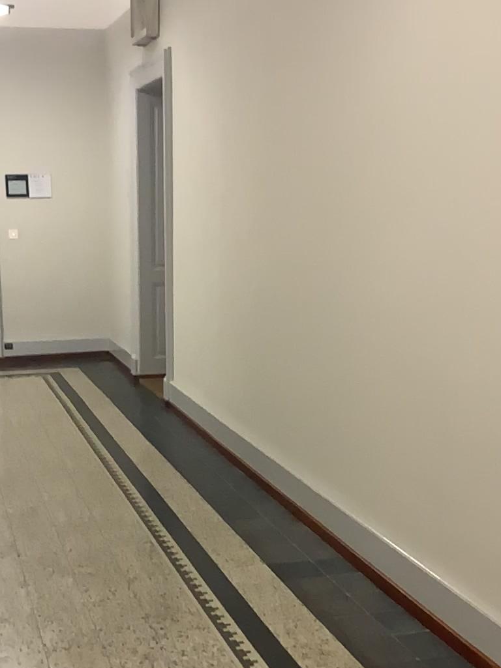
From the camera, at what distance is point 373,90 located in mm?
4154

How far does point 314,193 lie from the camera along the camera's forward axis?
4763mm

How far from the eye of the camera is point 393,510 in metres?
4.09

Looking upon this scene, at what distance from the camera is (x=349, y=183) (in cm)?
440

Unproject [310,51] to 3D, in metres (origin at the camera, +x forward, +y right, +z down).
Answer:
(4.79, 0.26, -1.25)

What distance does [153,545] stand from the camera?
4474 mm

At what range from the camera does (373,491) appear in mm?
4258

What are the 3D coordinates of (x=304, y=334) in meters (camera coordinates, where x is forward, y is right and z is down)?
(4.92, 0.25, 0.01)

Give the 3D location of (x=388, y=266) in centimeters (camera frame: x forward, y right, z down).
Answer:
(406, 53, -25)

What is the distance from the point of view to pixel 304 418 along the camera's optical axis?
196 inches

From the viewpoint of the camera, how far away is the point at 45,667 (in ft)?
10.8

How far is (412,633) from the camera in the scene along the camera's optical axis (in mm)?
3615
